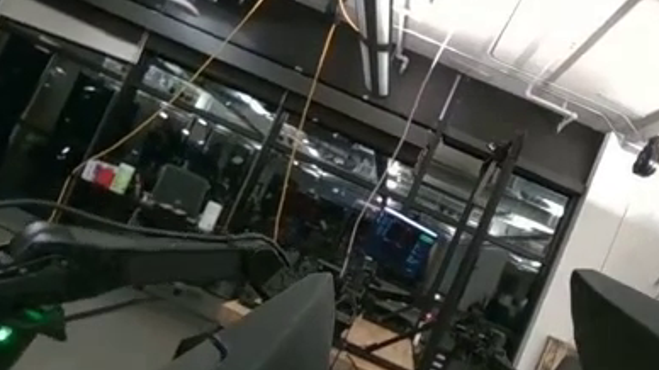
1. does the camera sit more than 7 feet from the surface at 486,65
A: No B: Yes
B: Yes
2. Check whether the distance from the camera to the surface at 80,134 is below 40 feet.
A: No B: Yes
B: Yes
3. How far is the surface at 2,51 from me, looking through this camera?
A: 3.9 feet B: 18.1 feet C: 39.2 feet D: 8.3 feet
B: 18.1 feet
